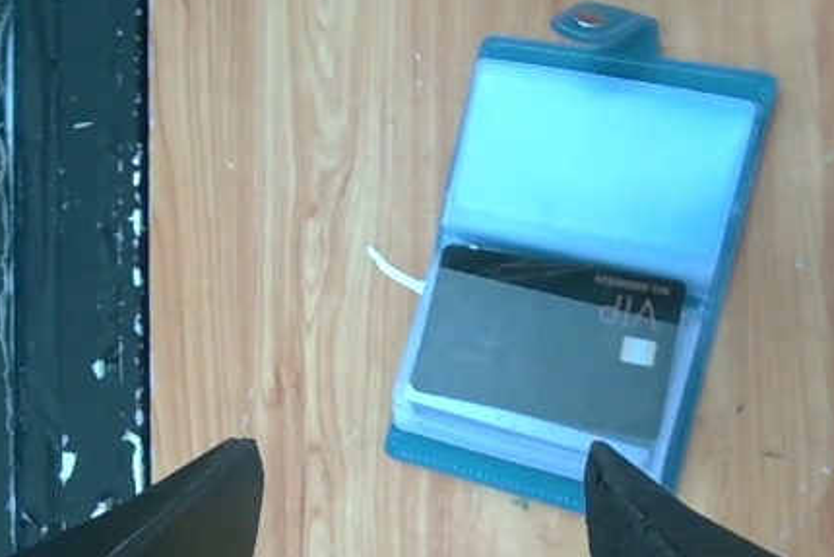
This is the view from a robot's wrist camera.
To make the centring error on the card holder located at x=609, y=134 worse, should the camera be rotated left or right?
A: right
B: left
Answer: B: left
A hand reaching in from which edge of the photo is less likely to knock the black VIP card located at x=547, y=346, left or right?
A: left
B: right
Answer: A: left
If the gripper moved a little to the left in this view, would it get closer to the black VIP card located at x=547, y=346?
A: yes
B: no
Answer: B: no
